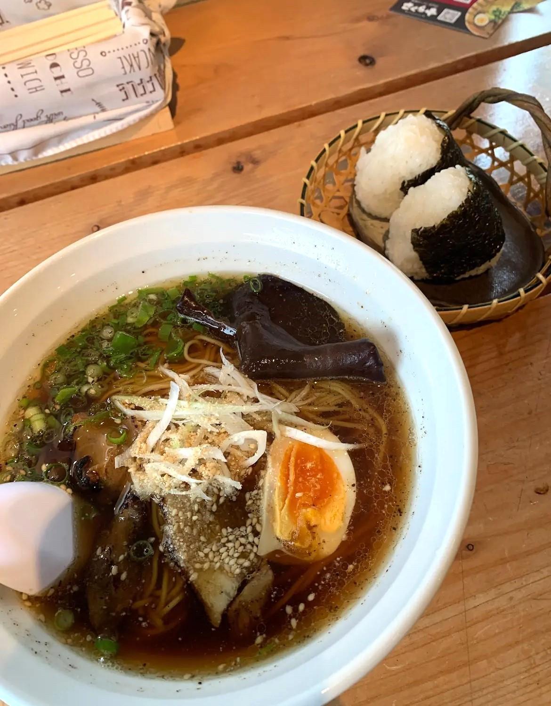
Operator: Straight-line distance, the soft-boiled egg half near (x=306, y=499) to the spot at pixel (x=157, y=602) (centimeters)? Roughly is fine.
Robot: The 3D distance between the soft-boiled egg half near (x=306, y=499) and the spot at pixel (x=157, y=602) comes to 7 cm.
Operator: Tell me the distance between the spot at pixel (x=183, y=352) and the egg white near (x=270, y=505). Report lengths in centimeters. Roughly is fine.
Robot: As the crow flies, the spot at pixel (x=183, y=352) to the egg white near (x=270, y=505) is 9 cm.
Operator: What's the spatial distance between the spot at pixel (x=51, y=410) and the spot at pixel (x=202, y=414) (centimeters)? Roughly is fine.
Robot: A string stretched from the spot at pixel (x=51, y=410) to the spot at pixel (x=202, y=414) would measure 7 cm.
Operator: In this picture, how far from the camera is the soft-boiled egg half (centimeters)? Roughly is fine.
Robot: From the look of it, the soft-boiled egg half is 29 cm from the camera.
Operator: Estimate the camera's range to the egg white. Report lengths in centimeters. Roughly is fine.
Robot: The camera is separated from the egg white by 29 cm.
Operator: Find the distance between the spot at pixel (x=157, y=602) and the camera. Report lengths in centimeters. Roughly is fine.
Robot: The depth of the spot at pixel (x=157, y=602) is 28 cm.
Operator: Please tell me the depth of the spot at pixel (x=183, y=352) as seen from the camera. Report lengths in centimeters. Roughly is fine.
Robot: The depth of the spot at pixel (x=183, y=352) is 34 cm.
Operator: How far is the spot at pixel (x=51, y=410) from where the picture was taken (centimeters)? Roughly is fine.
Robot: The range from the camera to the spot at pixel (x=51, y=410) is 32 cm.
